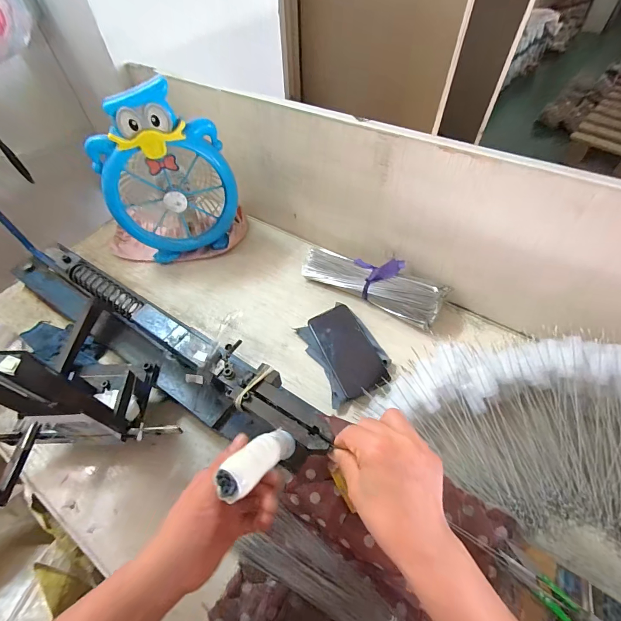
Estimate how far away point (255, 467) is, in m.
0.251
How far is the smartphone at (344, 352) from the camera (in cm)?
54.5
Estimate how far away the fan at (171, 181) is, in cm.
61.5
